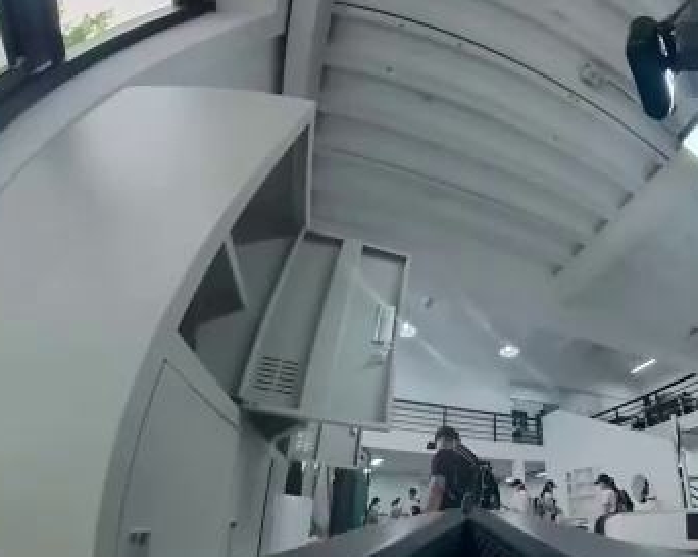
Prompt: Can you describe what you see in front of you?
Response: I see a pale metal locker with an open door in a large white-walled hall, with several people in the background and a railed upper level.

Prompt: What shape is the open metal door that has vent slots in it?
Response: Rectangular

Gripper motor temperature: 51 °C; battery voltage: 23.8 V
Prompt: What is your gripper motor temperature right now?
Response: 51 °C

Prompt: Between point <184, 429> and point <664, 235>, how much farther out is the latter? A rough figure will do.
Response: That's about 1075 mm.

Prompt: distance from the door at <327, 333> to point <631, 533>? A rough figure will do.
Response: Close to 538 mm.

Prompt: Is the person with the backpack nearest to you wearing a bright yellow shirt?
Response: No, the shirt is dark.

